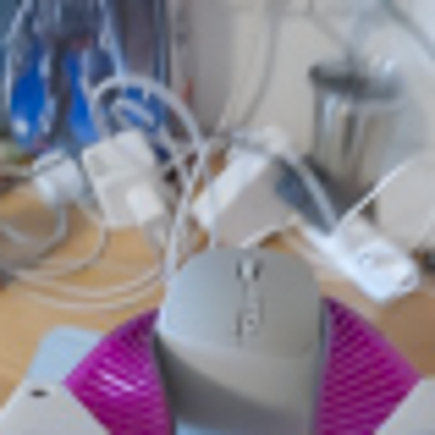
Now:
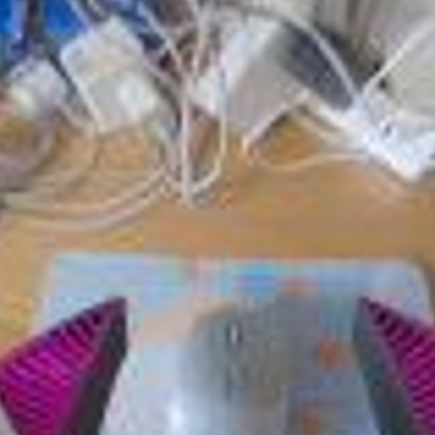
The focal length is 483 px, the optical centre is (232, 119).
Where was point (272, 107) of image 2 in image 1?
[261, 227]
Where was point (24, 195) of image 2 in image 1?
[34, 272]
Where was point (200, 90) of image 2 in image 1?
[196, 208]
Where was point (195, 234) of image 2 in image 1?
hidden
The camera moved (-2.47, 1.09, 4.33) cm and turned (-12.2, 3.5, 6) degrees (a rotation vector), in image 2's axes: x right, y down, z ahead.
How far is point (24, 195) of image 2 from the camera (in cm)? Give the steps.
In image 1: (34, 272)
Lens distortion: too large to triangulate
Depth ≈ 35.3 cm
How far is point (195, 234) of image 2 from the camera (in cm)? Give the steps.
In image 1: hidden, so can't triangulate
Depth ≈ 32.8 cm
